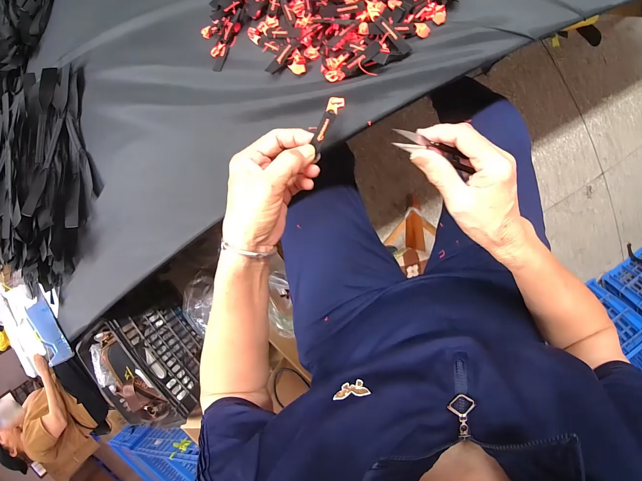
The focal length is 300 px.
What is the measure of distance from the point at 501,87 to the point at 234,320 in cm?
106.8

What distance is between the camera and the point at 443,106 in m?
0.569

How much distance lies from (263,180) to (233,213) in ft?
0.138

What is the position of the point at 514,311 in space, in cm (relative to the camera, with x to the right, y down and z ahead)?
(22.4, 8.9, 29.6)

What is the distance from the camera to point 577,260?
0.883 m

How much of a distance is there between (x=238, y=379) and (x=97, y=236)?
0.385 meters

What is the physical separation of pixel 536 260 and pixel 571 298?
79mm

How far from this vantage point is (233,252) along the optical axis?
259mm

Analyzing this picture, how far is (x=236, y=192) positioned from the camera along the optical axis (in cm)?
26.0

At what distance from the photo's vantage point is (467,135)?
0.212 meters

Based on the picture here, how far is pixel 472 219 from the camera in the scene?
231mm

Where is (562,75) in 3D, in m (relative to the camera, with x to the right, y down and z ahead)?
(0.890, -0.599, 0.722)

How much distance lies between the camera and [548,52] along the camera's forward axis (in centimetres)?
71.3

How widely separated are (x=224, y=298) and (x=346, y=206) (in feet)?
0.720

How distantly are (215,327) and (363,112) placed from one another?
269 mm

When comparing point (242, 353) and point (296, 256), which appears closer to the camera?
point (242, 353)

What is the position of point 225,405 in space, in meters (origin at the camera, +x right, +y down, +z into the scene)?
(-0.104, 0.176, 0.277)

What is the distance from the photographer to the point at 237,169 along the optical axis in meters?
0.264

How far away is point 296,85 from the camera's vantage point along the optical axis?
0.955ft
